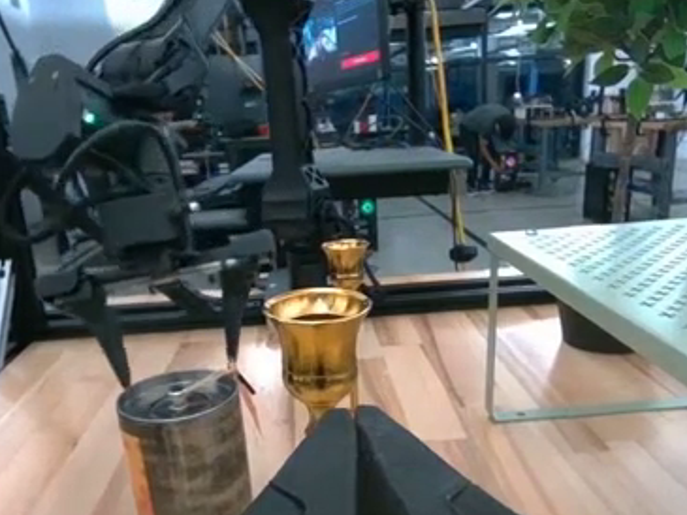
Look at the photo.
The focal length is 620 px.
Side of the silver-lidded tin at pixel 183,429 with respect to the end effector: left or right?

Left, I think.

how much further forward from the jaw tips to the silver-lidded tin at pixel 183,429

204 millimetres forward.

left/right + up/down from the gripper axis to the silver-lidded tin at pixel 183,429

The gripper should go 74 millimetres left and 117 millimetres down.

